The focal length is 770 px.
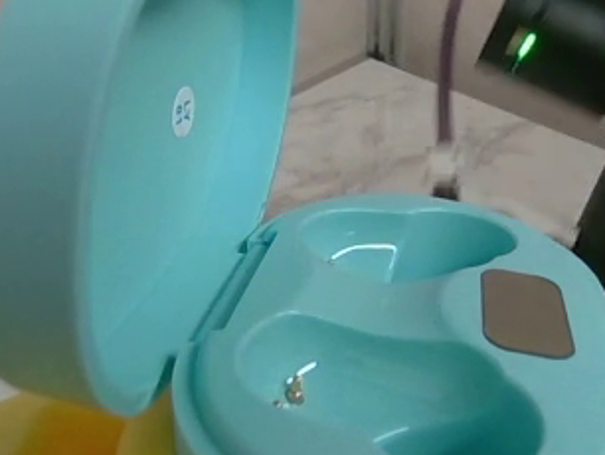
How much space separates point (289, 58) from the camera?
0.093 meters

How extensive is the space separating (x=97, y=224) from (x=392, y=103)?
31.83 inches

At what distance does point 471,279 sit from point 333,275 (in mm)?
14

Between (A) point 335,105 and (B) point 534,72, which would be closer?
(B) point 534,72

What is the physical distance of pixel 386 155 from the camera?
0.771 metres

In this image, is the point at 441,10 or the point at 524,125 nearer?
the point at 524,125

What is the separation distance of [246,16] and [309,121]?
74.3 centimetres

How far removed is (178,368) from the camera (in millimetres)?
66

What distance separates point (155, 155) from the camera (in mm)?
76

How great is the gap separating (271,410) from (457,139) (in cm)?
75.4

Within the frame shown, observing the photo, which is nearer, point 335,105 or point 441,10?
point 335,105

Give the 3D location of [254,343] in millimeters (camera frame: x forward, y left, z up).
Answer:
(67, 4, -9)

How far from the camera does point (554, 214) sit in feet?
2.239

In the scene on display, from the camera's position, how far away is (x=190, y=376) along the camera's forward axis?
0.214ft

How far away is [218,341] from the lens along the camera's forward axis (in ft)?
0.218

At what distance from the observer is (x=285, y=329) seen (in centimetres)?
6.9

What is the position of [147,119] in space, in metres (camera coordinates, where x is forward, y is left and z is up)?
(0.073, 0.014, 0.010)
